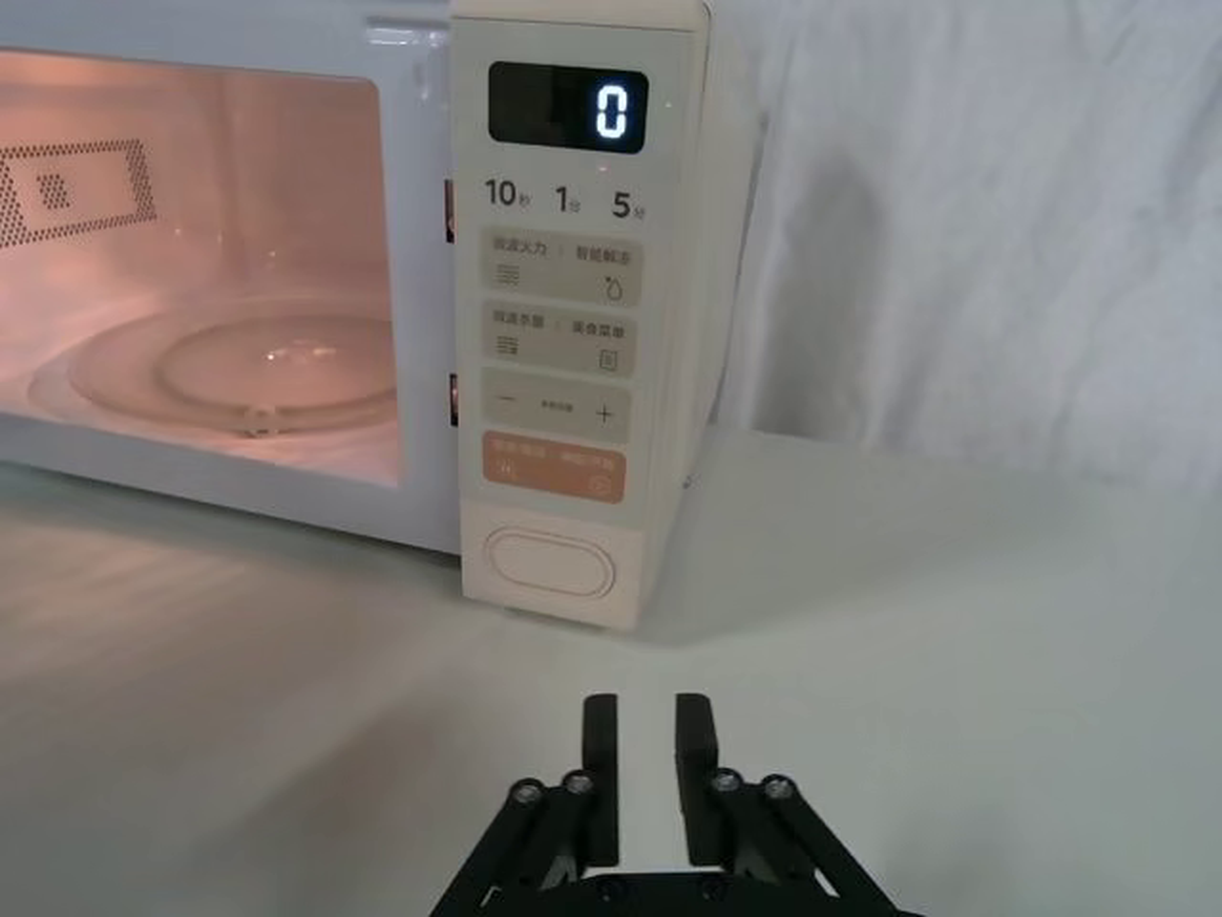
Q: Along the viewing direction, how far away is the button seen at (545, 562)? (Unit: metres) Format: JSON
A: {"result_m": 0.321}
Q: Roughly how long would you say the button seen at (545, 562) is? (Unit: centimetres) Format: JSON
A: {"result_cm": 5.6}
